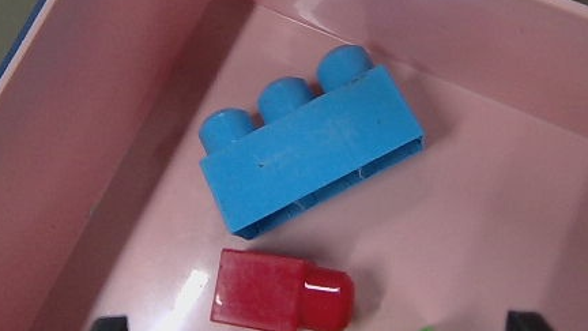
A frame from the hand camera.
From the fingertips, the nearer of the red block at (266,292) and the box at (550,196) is the red block.
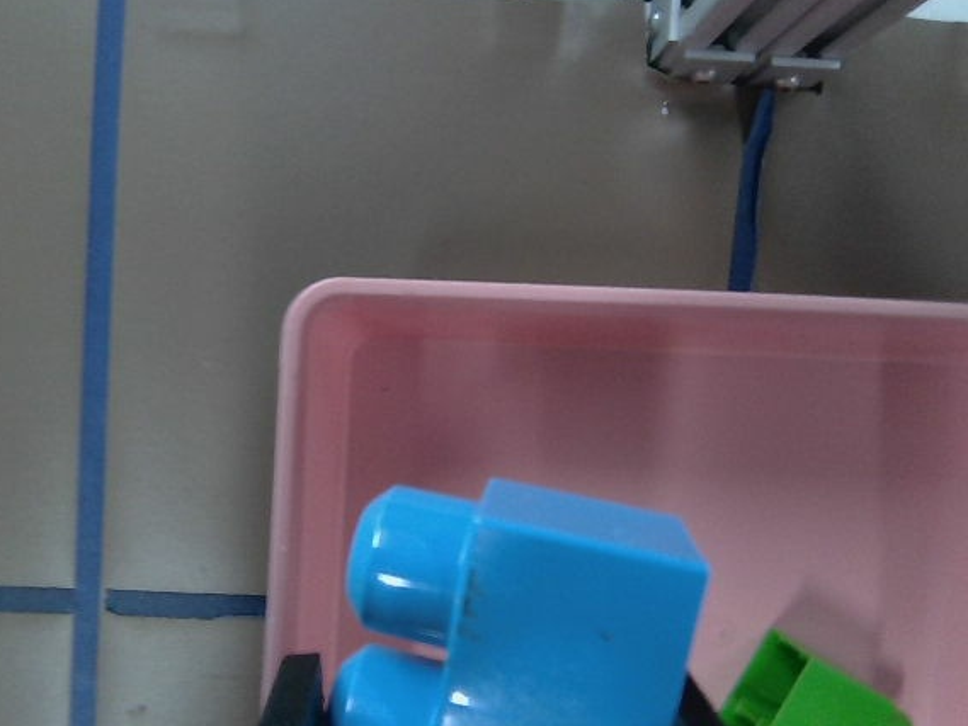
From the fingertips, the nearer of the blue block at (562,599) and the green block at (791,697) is the blue block.
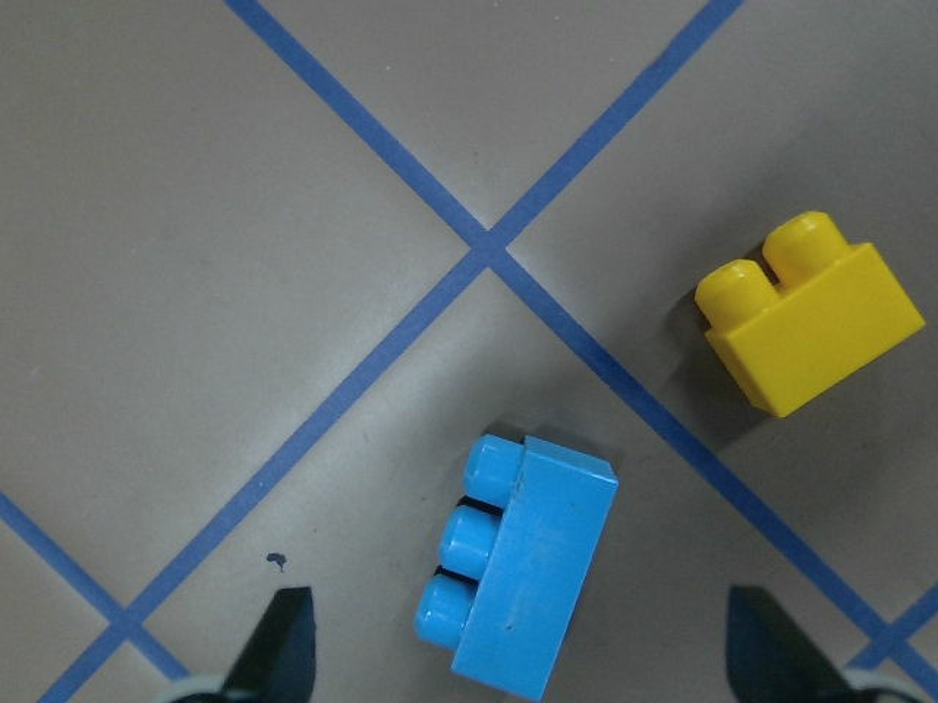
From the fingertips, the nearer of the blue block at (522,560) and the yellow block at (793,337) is the blue block.
